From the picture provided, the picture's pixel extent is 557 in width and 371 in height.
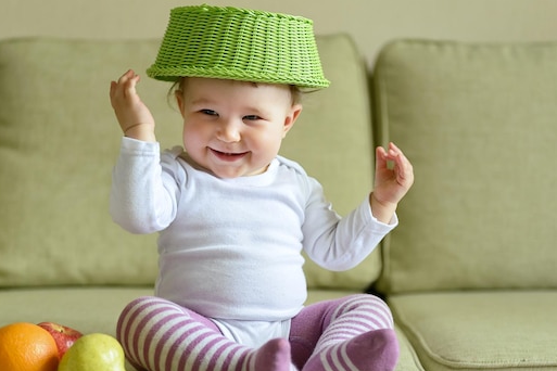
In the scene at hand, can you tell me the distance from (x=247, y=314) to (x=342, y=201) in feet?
2.21

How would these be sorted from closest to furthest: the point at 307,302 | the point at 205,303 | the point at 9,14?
the point at 205,303
the point at 307,302
the point at 9,14

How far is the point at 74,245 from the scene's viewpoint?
6.36 feet

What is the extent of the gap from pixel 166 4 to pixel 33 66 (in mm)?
459

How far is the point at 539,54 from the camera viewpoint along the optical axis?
81.6 inches

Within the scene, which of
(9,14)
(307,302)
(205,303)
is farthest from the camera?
(9,14)

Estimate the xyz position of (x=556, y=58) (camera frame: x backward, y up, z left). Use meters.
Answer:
(-2.06, 0.29, -0.62)

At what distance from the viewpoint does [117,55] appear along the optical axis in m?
2.05

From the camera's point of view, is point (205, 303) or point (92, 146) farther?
point (92, 146)

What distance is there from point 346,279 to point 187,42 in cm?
82

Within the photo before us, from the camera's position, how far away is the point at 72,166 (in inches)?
77.7

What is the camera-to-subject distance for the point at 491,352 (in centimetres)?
141

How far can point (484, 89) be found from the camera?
6.66 ft

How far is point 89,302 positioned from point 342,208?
1.83 ft

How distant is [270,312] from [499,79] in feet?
3.10

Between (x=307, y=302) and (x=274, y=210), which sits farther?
(x=307, y=302)

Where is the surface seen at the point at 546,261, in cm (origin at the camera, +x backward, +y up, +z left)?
(-195, -16, -57)

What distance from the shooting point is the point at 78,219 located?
6.40ft

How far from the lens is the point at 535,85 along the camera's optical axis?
6.66 ft

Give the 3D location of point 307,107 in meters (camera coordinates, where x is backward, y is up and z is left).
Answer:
(-2.02, 0.17, -0.06)

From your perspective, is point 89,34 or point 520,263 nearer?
point 520,263

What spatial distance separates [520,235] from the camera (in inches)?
76.9

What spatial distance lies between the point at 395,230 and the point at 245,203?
69cm
